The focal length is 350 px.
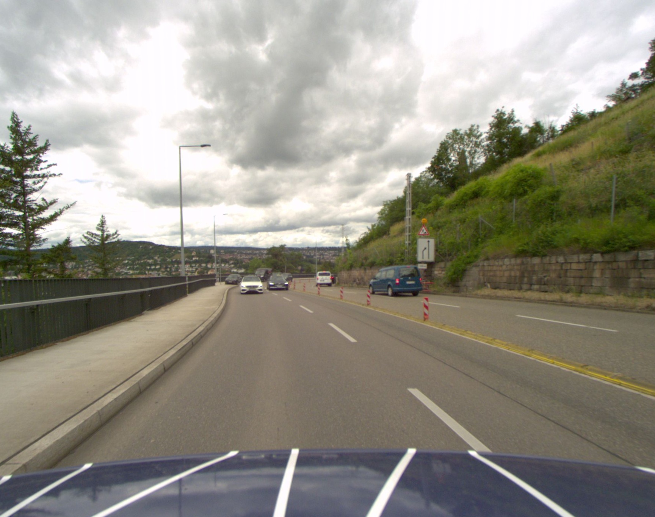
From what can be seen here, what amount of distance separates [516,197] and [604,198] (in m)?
5.33

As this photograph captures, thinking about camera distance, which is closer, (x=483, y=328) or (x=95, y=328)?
(x=95, y=328)

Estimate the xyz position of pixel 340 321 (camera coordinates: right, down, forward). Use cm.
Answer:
(39, 219, 1186)

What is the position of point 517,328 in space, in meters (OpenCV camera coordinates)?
(5.18, 1.96, 10.02)

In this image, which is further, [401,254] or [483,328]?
[401,254]

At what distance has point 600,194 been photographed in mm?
15504

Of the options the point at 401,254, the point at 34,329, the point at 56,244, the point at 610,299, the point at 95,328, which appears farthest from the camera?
the point at 401,254

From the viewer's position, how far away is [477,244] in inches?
842

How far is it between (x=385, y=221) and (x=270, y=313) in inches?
1618

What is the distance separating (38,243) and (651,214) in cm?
2591

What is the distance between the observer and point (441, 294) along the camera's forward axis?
2111 cm

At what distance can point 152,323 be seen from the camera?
10179 mm

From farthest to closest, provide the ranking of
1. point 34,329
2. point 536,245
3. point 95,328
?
1. point 536,245
2. point 95,328
3. point 34,329

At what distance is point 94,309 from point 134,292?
2863mm

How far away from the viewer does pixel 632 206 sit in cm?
1367

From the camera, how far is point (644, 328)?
932 cm

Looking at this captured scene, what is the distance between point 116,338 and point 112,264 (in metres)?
17.9

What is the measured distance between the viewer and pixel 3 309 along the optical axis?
17.2 ft

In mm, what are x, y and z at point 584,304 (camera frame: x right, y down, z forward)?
(8863, 1659, 12881)

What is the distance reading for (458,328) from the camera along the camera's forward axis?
1007 centimetres

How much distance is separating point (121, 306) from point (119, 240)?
591 inches

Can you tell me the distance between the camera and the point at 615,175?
15641mm

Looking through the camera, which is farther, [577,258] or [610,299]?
[577,258]
